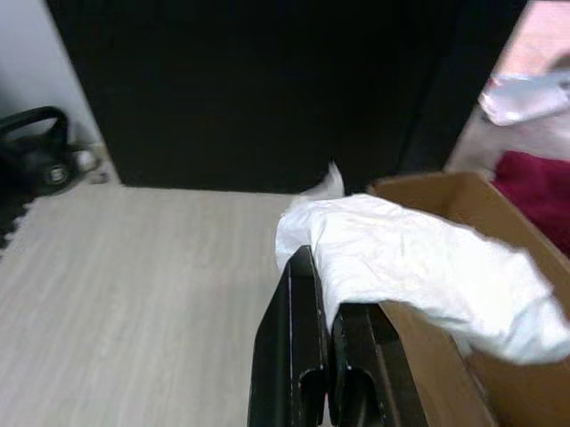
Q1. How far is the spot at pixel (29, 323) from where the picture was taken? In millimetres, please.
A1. 737mm

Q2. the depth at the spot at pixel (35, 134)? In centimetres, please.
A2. 93.0cm

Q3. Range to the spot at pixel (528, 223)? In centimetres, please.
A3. 55.2cm

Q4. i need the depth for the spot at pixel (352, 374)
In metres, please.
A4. 0.065m

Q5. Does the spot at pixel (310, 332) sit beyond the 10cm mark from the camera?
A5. Nope

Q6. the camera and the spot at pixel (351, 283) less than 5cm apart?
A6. Nope

